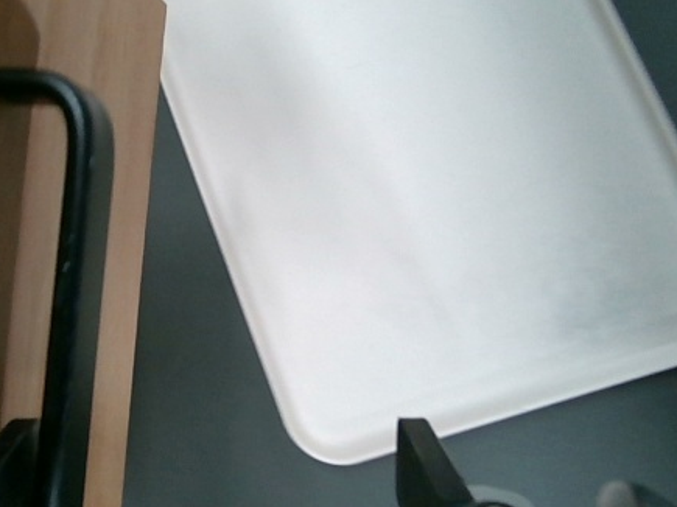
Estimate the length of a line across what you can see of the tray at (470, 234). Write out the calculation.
Actual size ≈ 25.9 cm
Opposite edges: (207, 208), (635, 56)
Size in the image = √((635 − 207)² + (208 − 56)²) = 454 px
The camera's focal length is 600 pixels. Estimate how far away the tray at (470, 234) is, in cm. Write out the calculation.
Depth = focal length × actual size ÷ size in the image = 600 × 25.9 ÷ 454 = 34.2 cm
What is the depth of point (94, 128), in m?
0.142
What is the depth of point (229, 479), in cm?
38.3
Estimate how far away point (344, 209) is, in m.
0.364
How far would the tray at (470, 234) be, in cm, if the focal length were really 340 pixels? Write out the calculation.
Depth = focal length × actual size ÷ size in the image = 340 × 25.9 ÷ 454 = 19.4 cm
